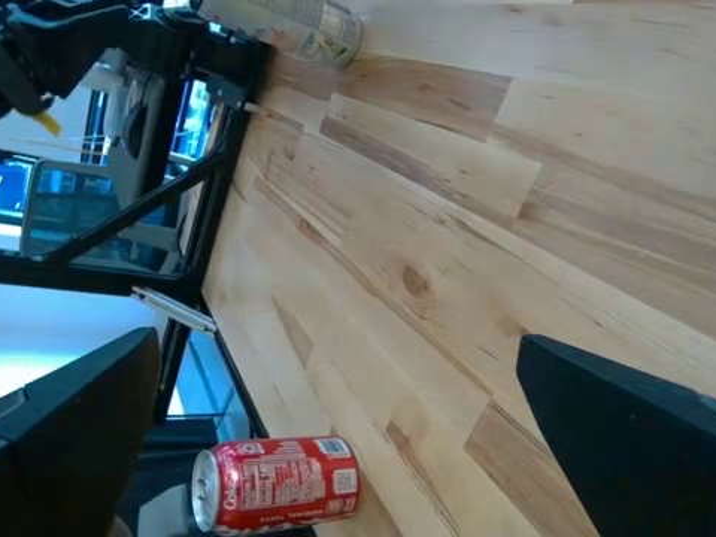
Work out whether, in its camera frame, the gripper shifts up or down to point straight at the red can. down
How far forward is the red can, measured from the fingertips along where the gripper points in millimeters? 174 mm
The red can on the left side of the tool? yes
